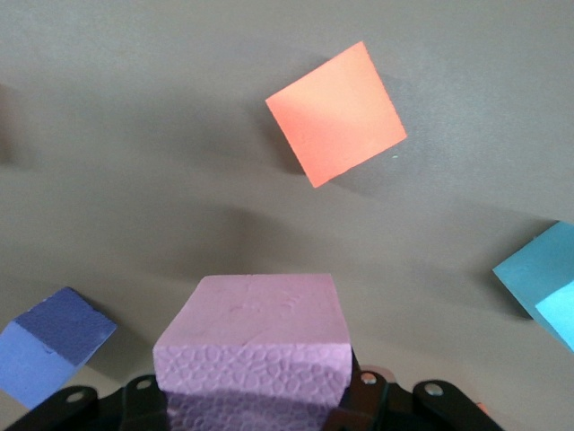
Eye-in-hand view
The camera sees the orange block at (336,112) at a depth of 7.7 in.
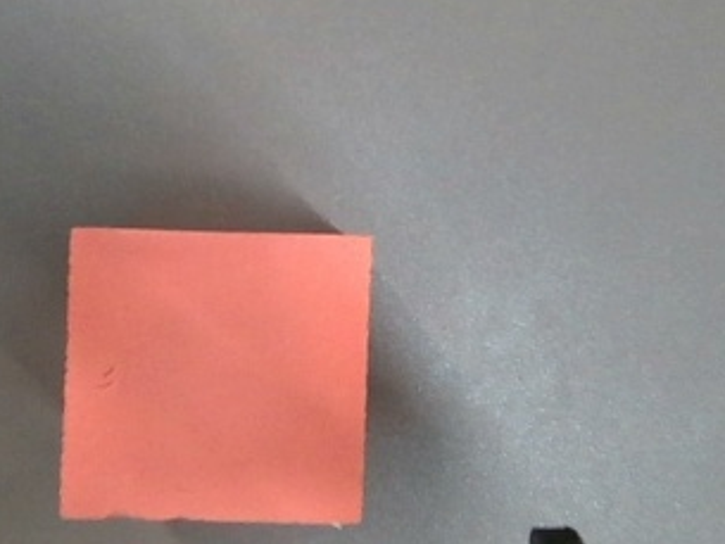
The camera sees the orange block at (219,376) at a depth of 7.3 in.
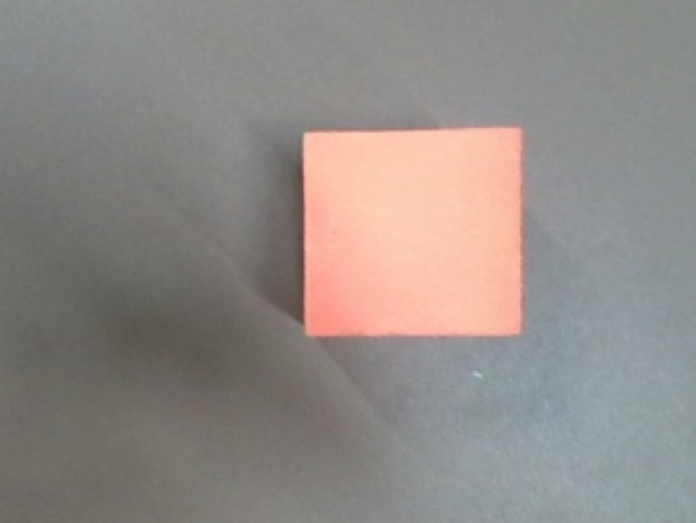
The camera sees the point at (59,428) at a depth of 11.6 in.
